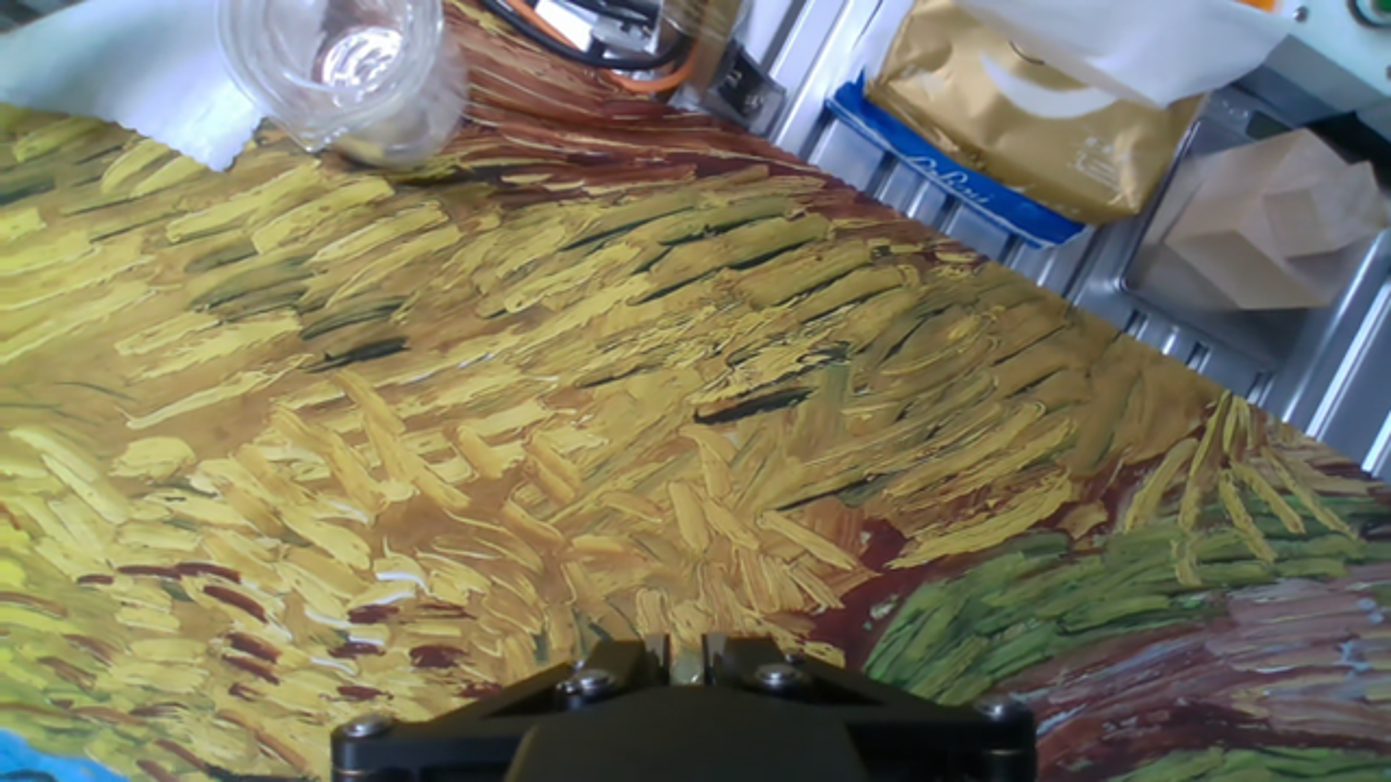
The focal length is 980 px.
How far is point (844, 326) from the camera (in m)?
0.514
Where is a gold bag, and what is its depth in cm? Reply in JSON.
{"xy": [1066, 142], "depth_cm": 44.1}
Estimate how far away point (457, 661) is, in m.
0.502
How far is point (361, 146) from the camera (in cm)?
45.3
